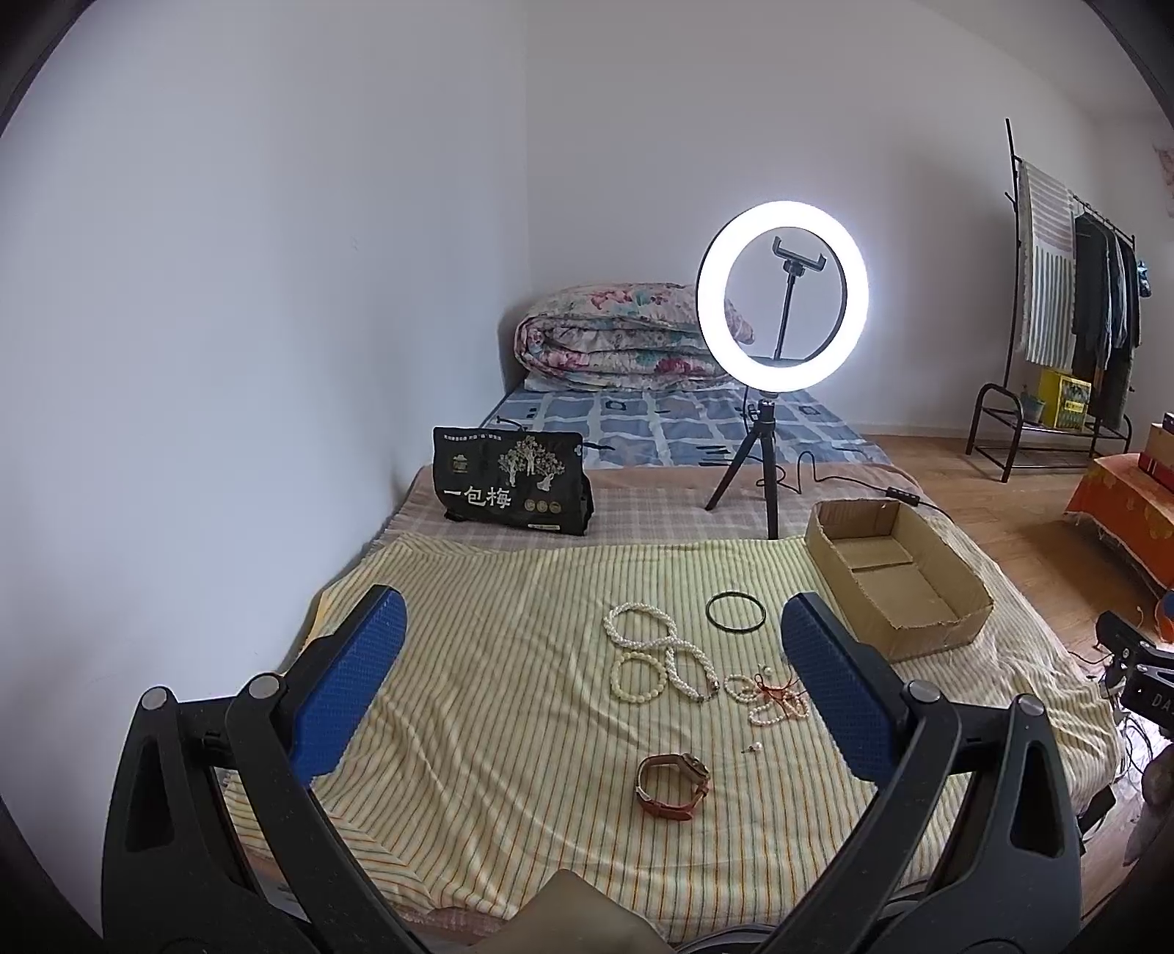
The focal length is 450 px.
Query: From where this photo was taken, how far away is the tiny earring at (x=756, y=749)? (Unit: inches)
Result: 12.4 inches
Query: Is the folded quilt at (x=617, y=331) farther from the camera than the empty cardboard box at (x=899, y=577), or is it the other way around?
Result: the folded quilt
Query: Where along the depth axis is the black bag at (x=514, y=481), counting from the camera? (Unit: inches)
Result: 25.3 inches
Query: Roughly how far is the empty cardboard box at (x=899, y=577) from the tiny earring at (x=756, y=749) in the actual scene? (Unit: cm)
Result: 33.9 centimeters
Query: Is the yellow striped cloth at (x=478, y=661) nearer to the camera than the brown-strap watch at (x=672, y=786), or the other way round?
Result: the brown-strap watch
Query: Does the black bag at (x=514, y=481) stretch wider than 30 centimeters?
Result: no
